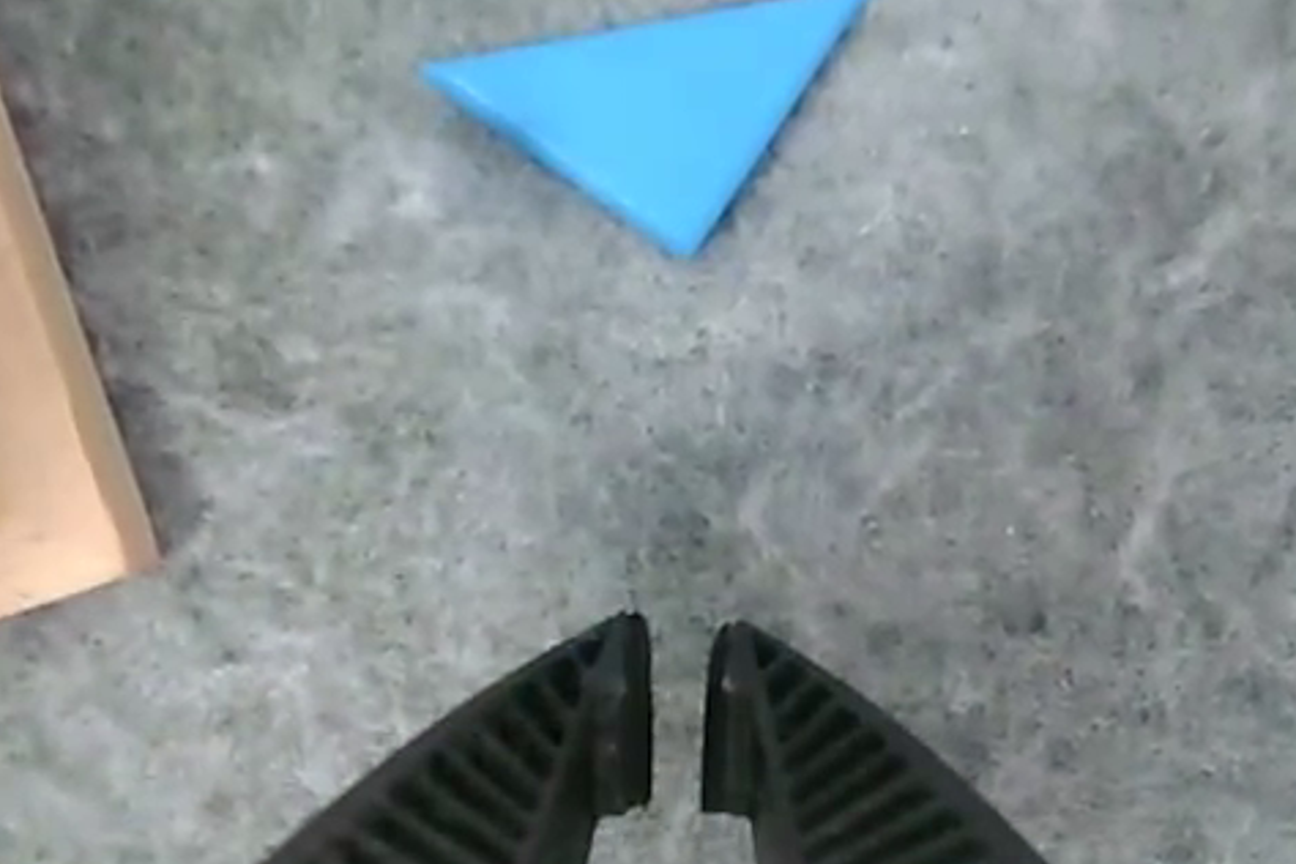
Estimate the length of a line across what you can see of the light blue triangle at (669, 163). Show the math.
True size ≈ 2.5 cm
Endpoints: (642, 23), (687, 256)
Size in pixels = √((687 − 642)² + (256 − 23)²) = 237 px
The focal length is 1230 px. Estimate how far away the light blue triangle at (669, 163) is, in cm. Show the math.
Depth = focal length × true size ÷ size in pixels = 1230 × 2.5 ÷ 237 = 13.0 cm
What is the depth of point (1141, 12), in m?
0.145
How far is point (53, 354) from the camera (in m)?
0.126
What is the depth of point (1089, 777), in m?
0.148
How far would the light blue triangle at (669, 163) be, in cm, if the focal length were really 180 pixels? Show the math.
Depth = focal length × true size ÷ size in pixels = 180 × 2.5 ÷ 237 = 1.9 cm
